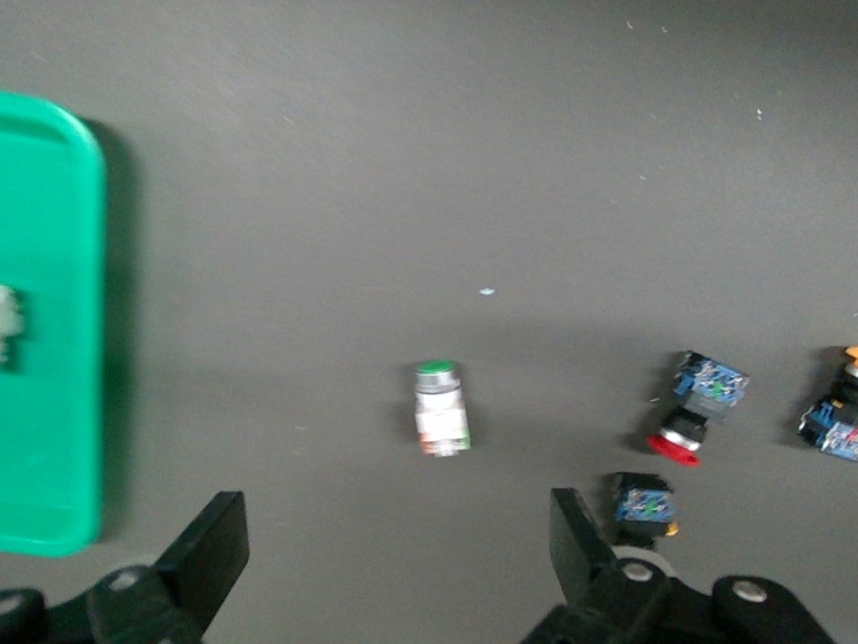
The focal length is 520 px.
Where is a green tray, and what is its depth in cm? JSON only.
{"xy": [51, 167], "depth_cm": 35.3}
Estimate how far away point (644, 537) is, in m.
0.394
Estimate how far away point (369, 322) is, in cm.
38.1
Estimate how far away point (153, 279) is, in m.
0.373
